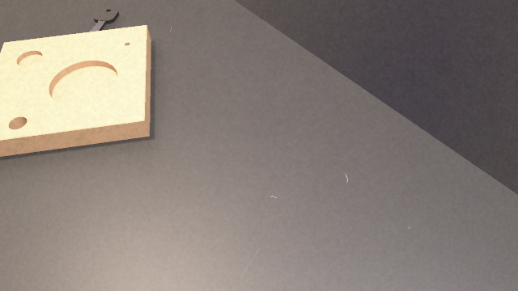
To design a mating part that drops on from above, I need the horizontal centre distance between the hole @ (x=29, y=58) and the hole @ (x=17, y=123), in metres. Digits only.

0.066

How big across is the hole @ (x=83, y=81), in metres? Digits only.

0.045

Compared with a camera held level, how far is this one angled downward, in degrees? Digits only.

49

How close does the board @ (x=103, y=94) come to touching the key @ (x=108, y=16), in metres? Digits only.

0.013

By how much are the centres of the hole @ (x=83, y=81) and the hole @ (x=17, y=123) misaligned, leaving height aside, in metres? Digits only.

0.049

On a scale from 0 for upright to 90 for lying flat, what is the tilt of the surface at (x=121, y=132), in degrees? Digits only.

0

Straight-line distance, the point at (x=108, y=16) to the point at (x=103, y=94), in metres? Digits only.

0.104

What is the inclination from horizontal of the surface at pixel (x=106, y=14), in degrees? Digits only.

2

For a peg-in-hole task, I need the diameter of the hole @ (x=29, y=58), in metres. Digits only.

0.018

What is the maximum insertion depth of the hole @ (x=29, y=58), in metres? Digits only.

0.004

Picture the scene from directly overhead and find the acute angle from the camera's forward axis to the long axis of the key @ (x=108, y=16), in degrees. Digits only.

15

